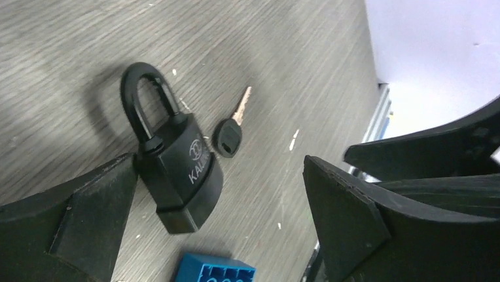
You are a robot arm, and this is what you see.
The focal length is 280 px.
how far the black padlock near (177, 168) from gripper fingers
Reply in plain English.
The Euclidean distance from the gripper fingertips to the black padlock near (177, 168) is 2.3 cm.

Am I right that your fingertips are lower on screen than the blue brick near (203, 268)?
No.

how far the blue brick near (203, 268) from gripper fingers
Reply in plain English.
The Euclidean distance from the gripper fingertips to the blue brick near (203, 268) is 8.1 cm.

